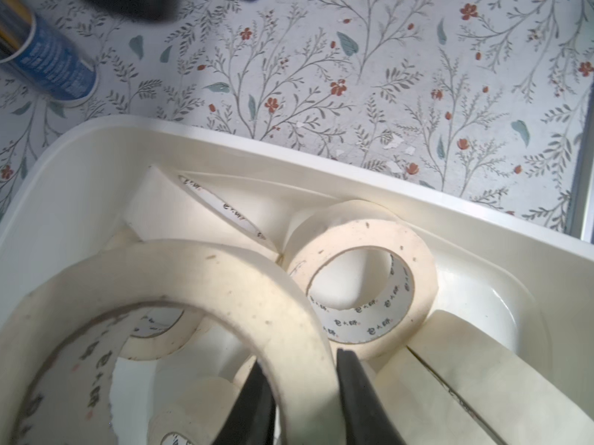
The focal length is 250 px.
How distant is the spot at pixel [100, 188] from the spot at pixel [181, 89] (inches)? Tell me briefly.
Best guess: 5.4 inches.
From the camera, how far is the spot at pixel [151, 233] (inches)? Tell me briefly.
Estimated at 5.9 inches.
Calculate the distance from the spot at pixel [90, 205] to the spot at pixel [151, 233]. (in inches) Tell me briefly.
My estimate is 5.3 inches.
How far back from the lens is the spot at pixel [90, 205] (inches)? Tell me briefly.
The camera is 9.2 inches from the spot at pixel [90, 205].
